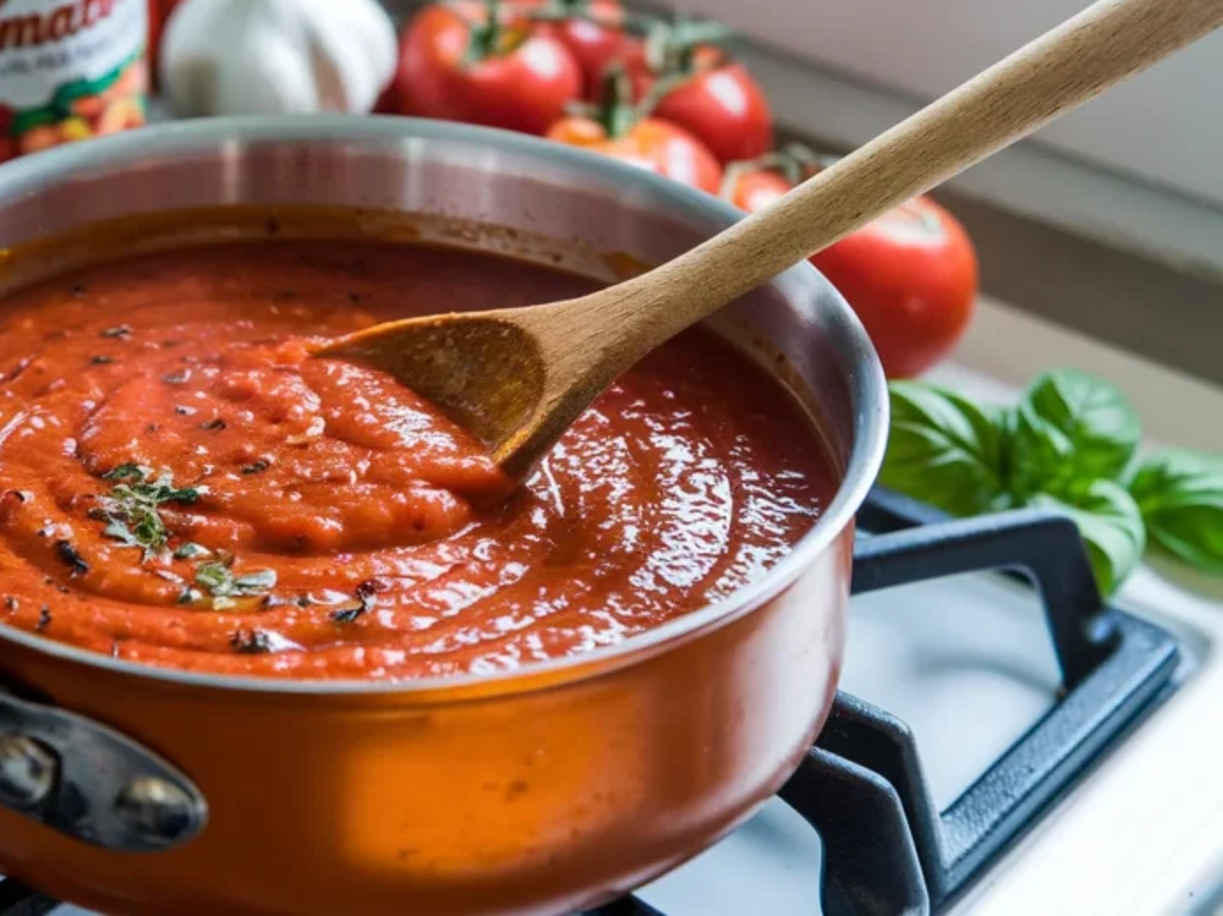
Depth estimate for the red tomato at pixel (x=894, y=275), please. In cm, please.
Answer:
73.4 cm
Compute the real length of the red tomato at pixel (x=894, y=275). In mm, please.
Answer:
64 mm
